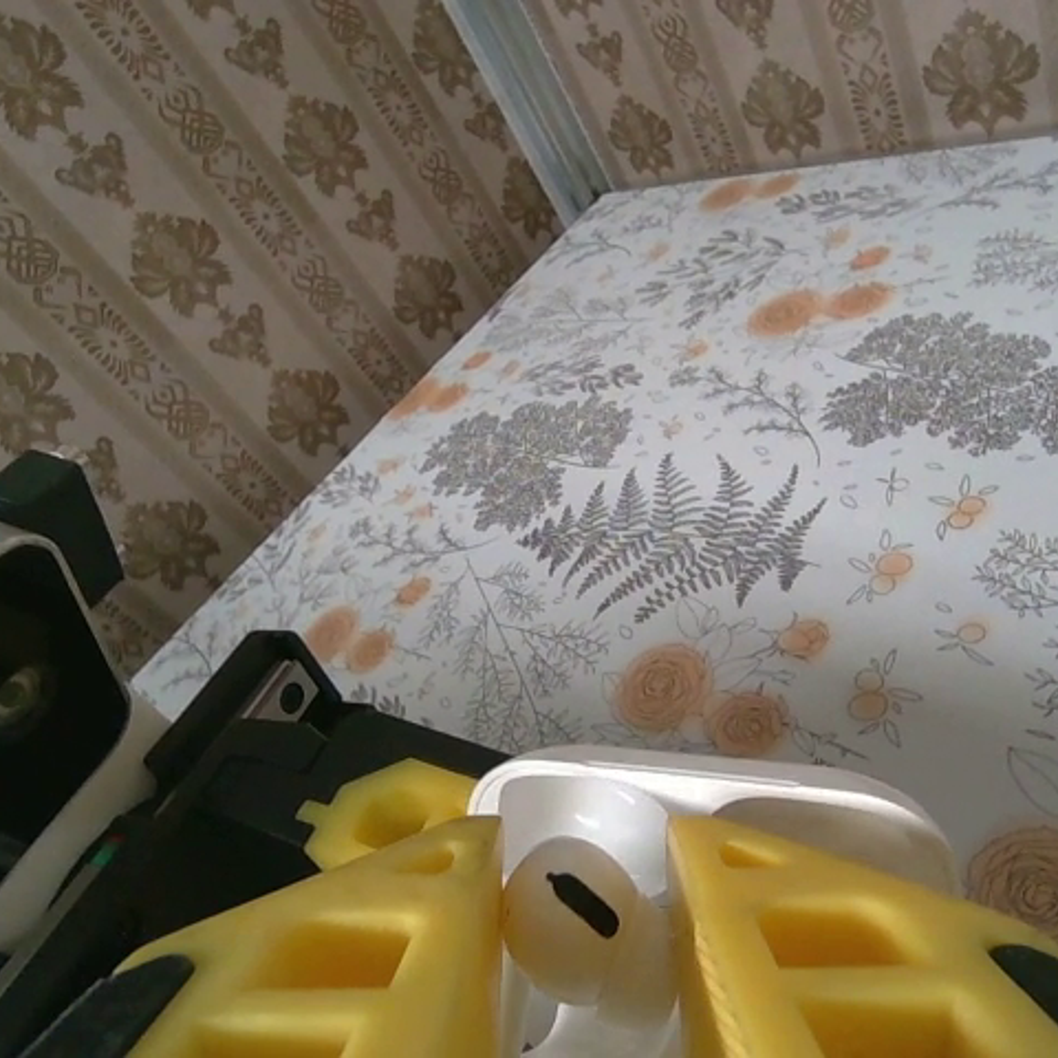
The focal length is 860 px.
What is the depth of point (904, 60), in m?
0.53
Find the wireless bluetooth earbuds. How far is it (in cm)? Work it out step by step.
Position in the image: (589, 909)
Edge pixels: (518, 866), (668, 1015)
Size in the image = √((668 - 518)² + (1015 - 866)²) = 211 px
True size ≈ 2.2 cm
Distance = focal length · true size / size in the image = 860 · 2.2 / 211 = 9.0 cm
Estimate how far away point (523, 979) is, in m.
0.09
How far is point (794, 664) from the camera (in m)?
0.31
